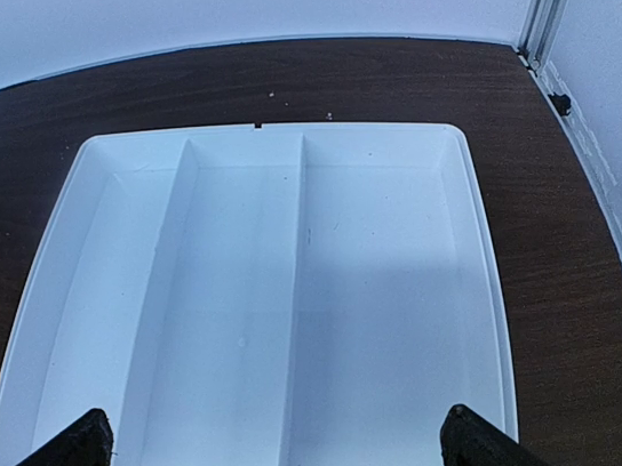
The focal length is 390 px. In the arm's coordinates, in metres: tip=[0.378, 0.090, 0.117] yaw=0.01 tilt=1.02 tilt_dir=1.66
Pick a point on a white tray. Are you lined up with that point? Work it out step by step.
White tray: pixel (272, 300)
Where the gripper would land if it went straight down: (303, 448)
Gap right in the image ≈ -0.015 m
Gap up in the image ≈ 0.085 m
Image right, in the arm's axes = (cos(yaw), sin(yaw)) = (cos(0.01), sin(0.01)) = (1.000, 0.010)
Image up, in the arm's axes = (-sin(yaw), cos(yaw)) = (-0.010, 1.000)
Move = gap right * image right + gap up * image up = -0.015 * (1.000, 0.010) + 0.085 * (-0.010, 1.000) = (-0.016, 0.085) m
Target = tip + move = (0.378, 0.090) + (-0.016, 0.085) = (0.362, 0.175) m
Length of the move = sqrt((-0.016)^2 + 0.085^2) = 0.086 m
Lined up (within 0.02 m)? 0.086 >= 0.02, so no
